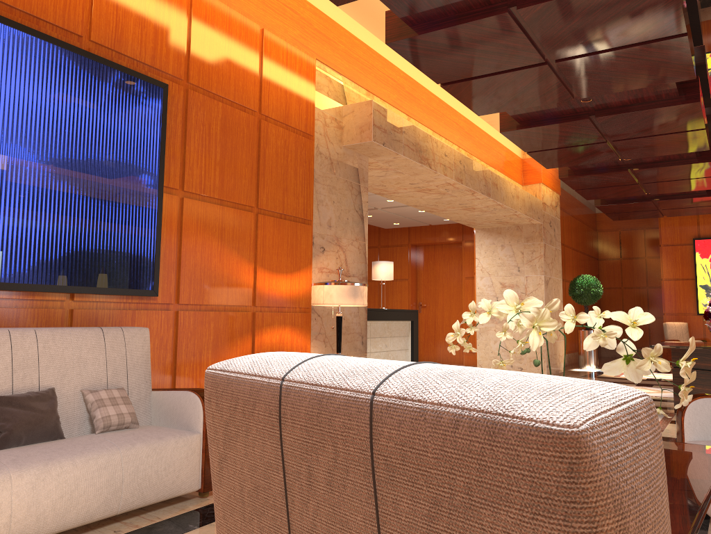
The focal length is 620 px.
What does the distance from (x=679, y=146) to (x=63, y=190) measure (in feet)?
24.8

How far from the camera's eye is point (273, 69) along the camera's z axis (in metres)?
5.31

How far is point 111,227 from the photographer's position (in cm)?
379

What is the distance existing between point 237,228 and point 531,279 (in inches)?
303

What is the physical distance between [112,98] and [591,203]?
15337mm

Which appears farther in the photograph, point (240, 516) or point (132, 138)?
point (132, 138)

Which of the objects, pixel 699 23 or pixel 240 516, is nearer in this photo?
pixel 240 516

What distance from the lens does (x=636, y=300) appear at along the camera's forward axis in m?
16.6

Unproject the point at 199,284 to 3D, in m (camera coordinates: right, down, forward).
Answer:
(-1.13, 0.30, 4.45)

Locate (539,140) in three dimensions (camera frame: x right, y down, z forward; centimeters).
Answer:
(237, -130, 791)

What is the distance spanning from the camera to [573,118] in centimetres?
713

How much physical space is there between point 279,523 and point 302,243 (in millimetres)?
4902

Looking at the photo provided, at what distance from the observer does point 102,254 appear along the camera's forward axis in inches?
146

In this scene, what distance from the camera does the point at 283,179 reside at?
5346 millimetres

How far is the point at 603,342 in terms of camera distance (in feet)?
6.45

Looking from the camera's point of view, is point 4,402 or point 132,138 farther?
point 132,138

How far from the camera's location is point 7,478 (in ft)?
8.26

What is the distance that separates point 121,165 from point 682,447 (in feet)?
11.1

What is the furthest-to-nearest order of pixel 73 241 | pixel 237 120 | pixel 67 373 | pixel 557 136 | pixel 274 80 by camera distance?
pixel 557 136 → pixel 274 80 → pixel 237 120 → pixel 73 241 → pixel 67 373

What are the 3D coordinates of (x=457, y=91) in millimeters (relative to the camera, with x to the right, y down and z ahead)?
(1035, -1523, 6217)

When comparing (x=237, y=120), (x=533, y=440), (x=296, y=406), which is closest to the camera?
(x=533, y=440)

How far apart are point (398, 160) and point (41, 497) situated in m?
5.02

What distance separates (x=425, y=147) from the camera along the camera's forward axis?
7117 millimetres
